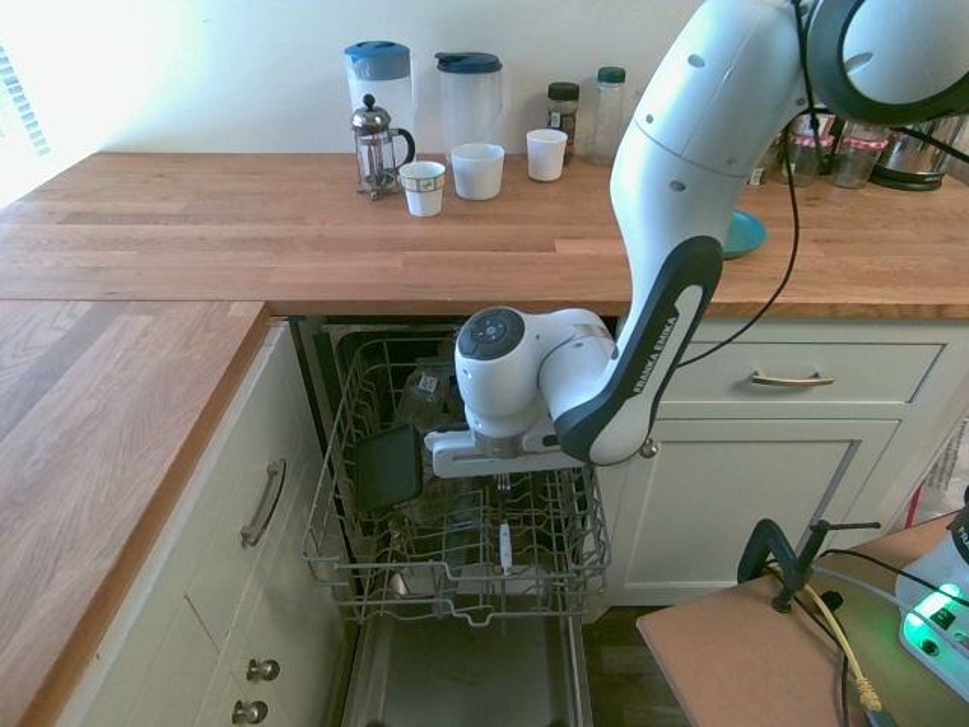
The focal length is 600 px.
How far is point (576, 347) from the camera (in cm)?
60.8
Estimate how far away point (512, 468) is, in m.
0.76
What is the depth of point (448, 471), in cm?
76.3
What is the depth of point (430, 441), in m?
0.73
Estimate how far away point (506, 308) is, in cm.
61.0
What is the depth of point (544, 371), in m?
0.62
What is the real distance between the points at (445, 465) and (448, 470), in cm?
1.1
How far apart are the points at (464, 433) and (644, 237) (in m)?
0.34
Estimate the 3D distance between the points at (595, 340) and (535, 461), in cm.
20.3
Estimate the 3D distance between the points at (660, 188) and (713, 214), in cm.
4.9
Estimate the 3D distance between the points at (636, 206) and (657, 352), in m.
0.13
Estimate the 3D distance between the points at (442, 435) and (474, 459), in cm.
5.3
